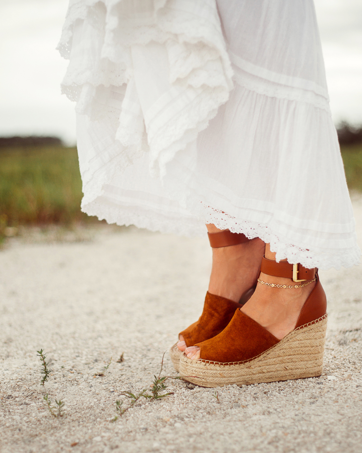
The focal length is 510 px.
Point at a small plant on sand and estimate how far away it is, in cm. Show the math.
Pixel: (153, 396)
Edges: (111, 420), (178, 376)
Span in pixels = √((178 - 111)² + (420 - 376)²) = 80 px
True span ≈ 11.4 cm
Distance = focal length × true span / span in pixels = 510 × 11.4 / 80 = 72.7 cm
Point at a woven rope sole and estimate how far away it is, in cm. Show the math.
Pixel: (266, 364)
Edges: (184, 379), (323, 347)
Span in pixels = √((323 - 184)² + (379 - 347)²) = 143 px
True span ≈ 21.0 cm
Distance = focal length × true span / span in pixels = 510 × 21.0 / 143 = 74.9 cm
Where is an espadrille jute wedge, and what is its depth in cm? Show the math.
Pixel: (260, 345)
Edges: (194, 383), (326, 304)
Span in pixels = √((326 - 194)² + (383 - 304)²) = 154 px
True span ≈ 22.5 cm
Distance = focal length × true span / span in pixels = 510 × 22.5 / 154 = 74.5 cm
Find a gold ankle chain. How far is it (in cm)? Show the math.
Pixel: (285, 285)
Edges: (258, 282), (314, 281)
Span in pixels = √((314 - 258)² + (282 - 281)²) = 56 px
True span ≈ 8.3 cm
Distance = focal length × true span / span in pixels = 510 × 8.3 / 56 = 75.6 cm
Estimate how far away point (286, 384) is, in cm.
75.1
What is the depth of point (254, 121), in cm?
70.7
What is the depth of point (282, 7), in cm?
68.9
